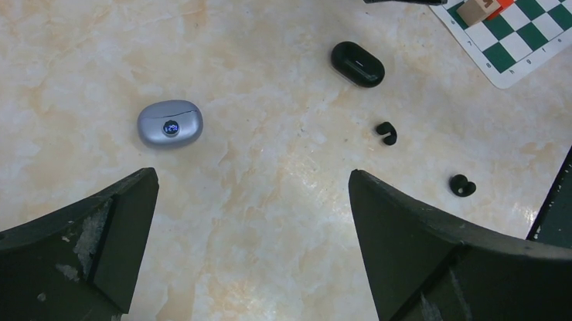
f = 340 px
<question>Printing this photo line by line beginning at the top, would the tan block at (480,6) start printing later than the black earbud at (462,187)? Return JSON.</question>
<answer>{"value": "no"}</answer>
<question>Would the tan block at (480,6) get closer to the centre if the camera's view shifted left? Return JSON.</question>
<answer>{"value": "no"}</answer>
